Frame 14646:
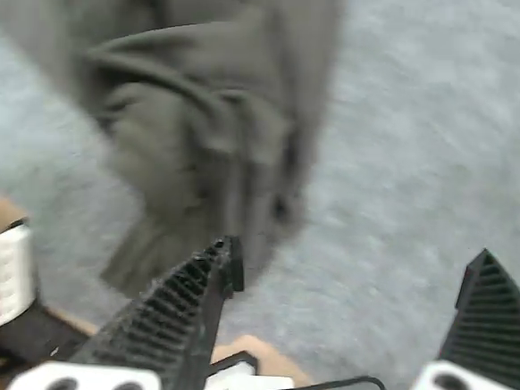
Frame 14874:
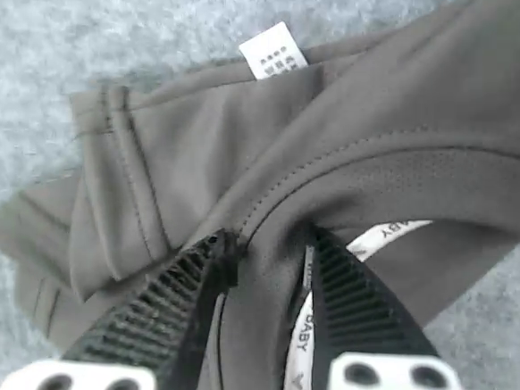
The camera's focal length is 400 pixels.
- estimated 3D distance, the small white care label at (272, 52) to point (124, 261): 9.4 centimeters.
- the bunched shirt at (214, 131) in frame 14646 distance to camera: 25.5 centimeters.
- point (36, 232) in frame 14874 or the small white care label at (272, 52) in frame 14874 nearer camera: The small white care label at (272, 52) in frame 14874.
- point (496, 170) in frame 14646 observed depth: 25.2 centimeters.
